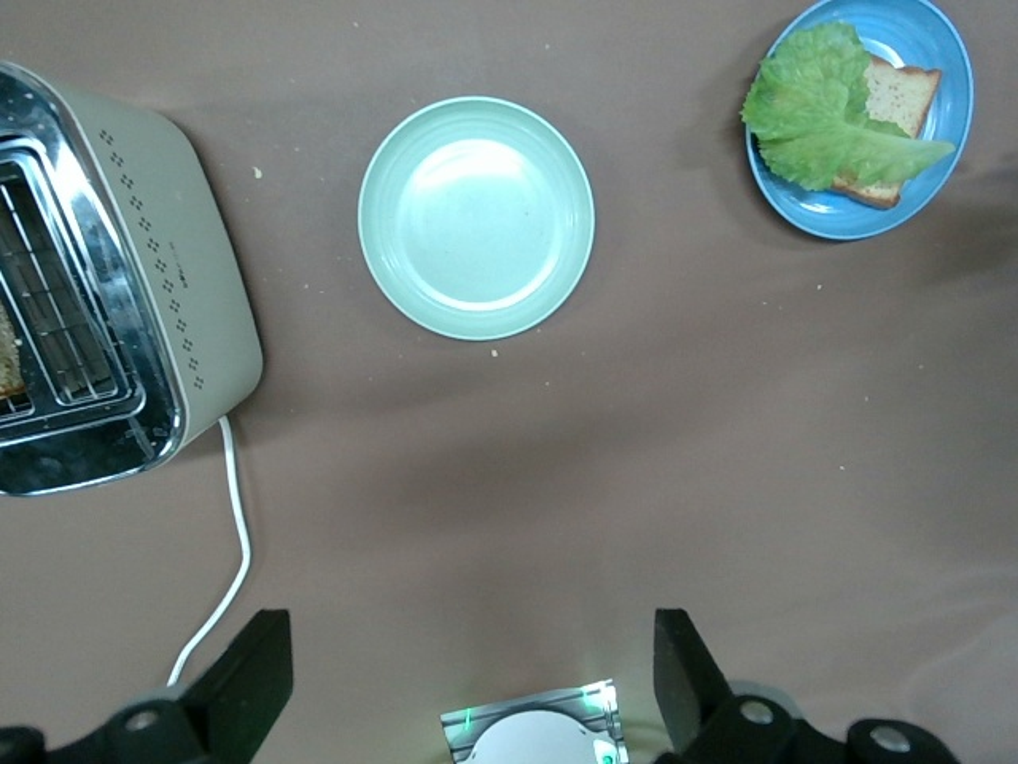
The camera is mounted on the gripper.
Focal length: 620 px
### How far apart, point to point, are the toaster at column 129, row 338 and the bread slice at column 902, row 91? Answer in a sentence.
They're about 62.3 cm apart.

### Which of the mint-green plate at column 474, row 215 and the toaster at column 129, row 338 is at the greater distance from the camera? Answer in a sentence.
It's the mint-green plate.

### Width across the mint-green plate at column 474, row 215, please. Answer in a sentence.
I'd put it at 20.0 cm.

